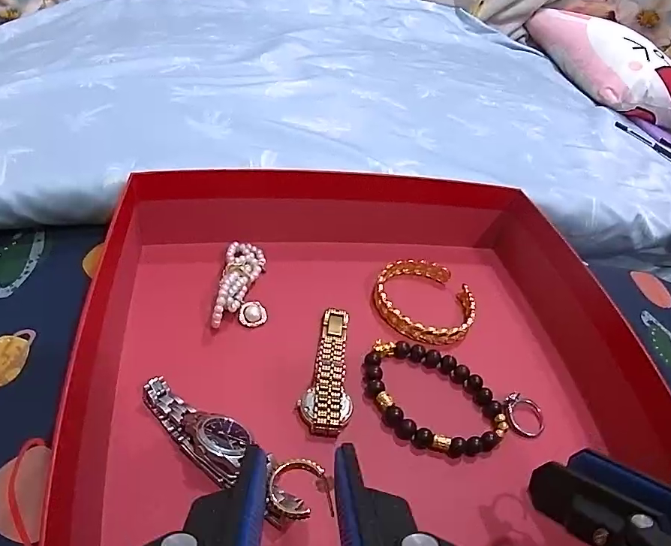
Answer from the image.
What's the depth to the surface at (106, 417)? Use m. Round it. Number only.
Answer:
0.16
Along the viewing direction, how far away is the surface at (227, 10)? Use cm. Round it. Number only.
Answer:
70
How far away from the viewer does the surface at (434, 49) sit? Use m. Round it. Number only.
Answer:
0.70
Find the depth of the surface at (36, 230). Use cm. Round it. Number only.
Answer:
26
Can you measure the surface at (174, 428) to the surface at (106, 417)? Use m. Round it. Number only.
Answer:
0.03
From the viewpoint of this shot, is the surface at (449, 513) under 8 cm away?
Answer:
no
